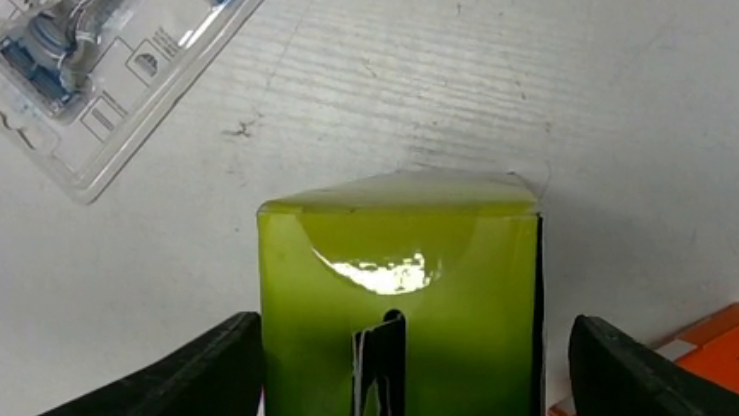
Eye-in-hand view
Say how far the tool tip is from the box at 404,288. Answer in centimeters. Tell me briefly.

3.0cm from the fingertips.

